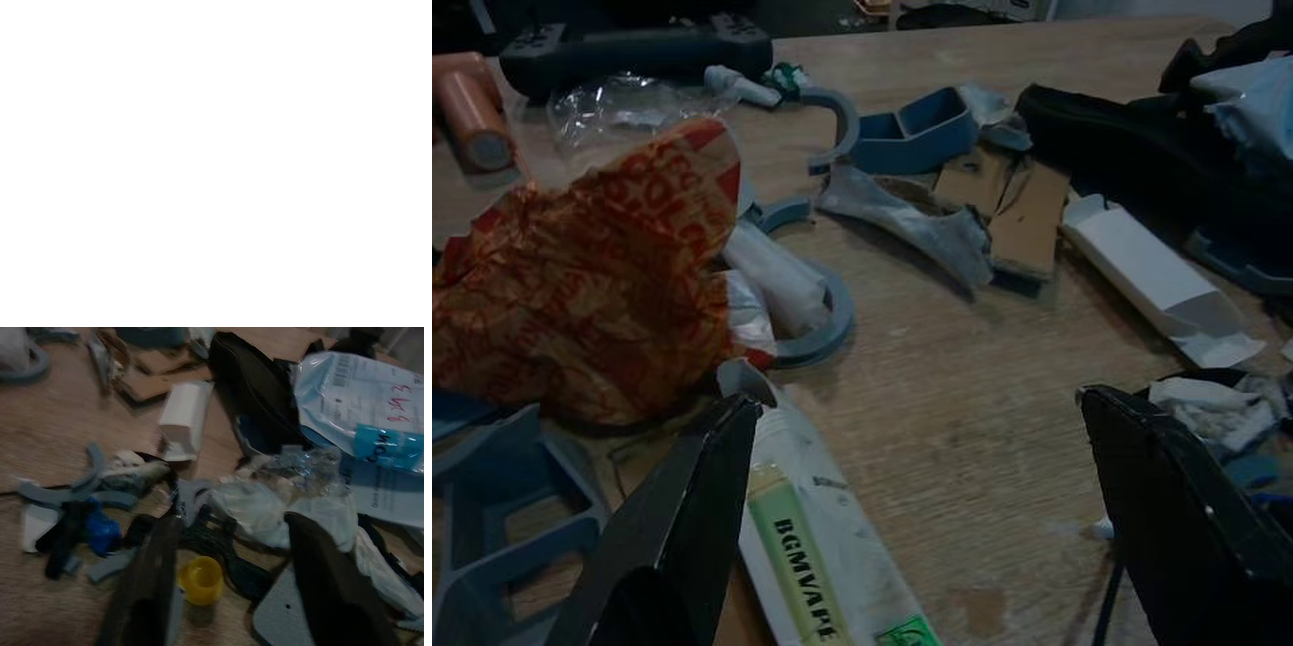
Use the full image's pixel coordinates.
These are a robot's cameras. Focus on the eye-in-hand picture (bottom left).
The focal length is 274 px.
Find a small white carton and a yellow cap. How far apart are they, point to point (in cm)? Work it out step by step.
Small white carton: at (186, 409), depth ≈ 25.4 cm
Yellow cap: at (199, 578), depth ≈ 17.6 cm
Difference across the image ≈ 13.1 cm
Depth difference = 25.4 − 17.6 = 7.8 cm
Distance = √(difference across the image² + depth difference²) = √(13.1² + 7.8²) = 15.2 cm
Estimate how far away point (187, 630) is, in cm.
16.3
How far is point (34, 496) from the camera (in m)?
0.185
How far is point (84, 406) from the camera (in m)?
0.271
